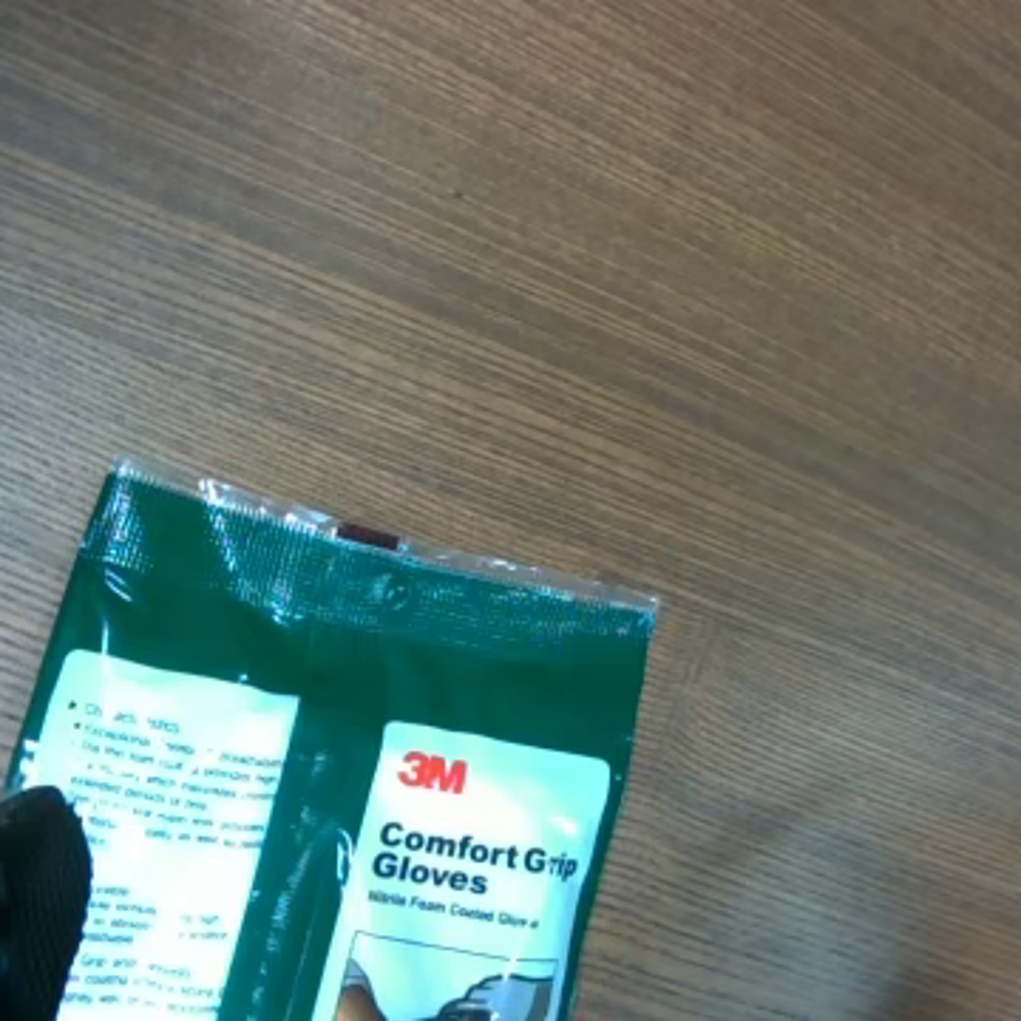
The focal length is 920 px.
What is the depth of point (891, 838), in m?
0.267
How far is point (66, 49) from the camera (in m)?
0.219
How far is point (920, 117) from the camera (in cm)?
29.6
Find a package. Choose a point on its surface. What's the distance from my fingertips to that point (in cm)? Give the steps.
Where the fingertips would meet: pixel (558, 838), depth ~ 9.5 cm
Package: pixel (327, 727), depth ~ 21.1 cm
Forward = object depth - fingertip depth = 21.1 - 9.5 = 11.6 cm
Right of the fingertips ~ -5.4 cm
Down from the fingertips ~ 1.6 cm
Straight-line distance = sqrt(forward**2 + right**2 + down**2) = sqrt(11.6**2 + (-5.4)**2 + 1.6**2) = 12.9 cm
